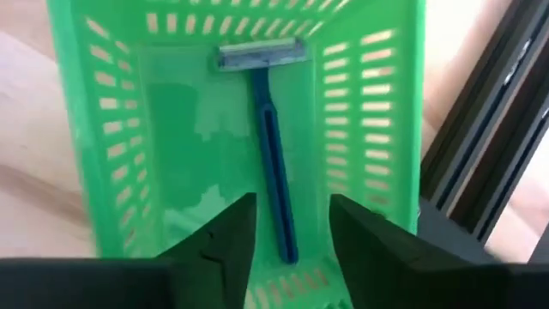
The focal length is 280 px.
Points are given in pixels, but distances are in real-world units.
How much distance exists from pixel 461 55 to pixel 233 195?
6.88 inches

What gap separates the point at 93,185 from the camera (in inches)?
2.66

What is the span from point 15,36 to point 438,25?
21.5 centimetres

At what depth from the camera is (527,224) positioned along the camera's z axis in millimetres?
224

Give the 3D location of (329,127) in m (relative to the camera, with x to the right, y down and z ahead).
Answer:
(0.028, -0.014, 0.140)

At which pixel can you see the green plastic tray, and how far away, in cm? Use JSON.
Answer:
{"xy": [232, 129], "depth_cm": 12.9}

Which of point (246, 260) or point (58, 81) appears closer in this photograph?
point (246, 260)

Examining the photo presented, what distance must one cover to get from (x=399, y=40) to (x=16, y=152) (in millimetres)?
152

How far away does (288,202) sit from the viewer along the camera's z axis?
138 millimetres

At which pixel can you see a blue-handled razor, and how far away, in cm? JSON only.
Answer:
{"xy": [268, 147], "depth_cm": 13.0}

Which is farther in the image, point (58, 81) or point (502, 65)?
point (502, 65)

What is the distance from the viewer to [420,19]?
0.307 feet

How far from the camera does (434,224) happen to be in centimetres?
16.4

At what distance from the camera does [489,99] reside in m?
0.169

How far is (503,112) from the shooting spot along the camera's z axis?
0.182 metres

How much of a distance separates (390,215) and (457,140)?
3.57 inches

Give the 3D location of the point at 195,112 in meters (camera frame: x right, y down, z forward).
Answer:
(-0.034, -0.019, 0.123)

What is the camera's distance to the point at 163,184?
4.84 inches

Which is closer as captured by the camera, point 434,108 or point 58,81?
point 58,81
